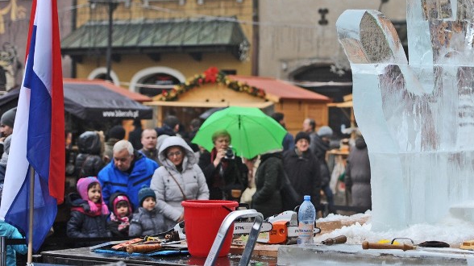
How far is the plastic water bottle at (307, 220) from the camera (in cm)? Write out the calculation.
Endpoints: (307, 195), (306, 244)
True span ≈ 29.2 cm
Apparent span = √((307 − 306)² + (244 − 195)²) = 49 px
Focal length ≈ 1220 px
Distance from the camera = focal length × true span / apparent span = 1220 × 29.2 / 49 = 727.0 cm
